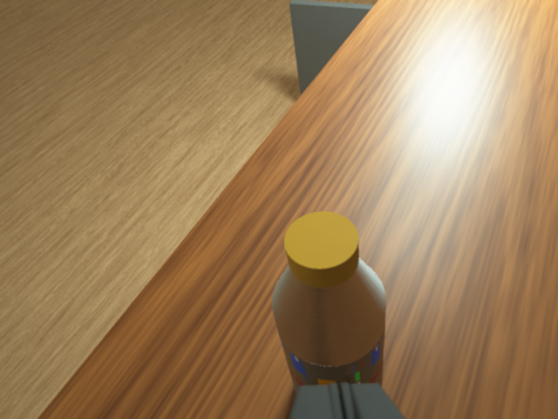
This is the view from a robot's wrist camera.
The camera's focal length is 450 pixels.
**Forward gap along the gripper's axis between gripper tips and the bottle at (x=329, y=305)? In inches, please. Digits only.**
3.3

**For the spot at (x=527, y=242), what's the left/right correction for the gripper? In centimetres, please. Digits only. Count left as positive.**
-17.3

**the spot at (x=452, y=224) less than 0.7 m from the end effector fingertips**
yes

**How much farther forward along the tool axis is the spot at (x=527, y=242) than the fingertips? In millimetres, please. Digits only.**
230

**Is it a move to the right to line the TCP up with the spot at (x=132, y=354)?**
no

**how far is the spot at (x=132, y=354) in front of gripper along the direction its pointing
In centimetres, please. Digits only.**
18.7

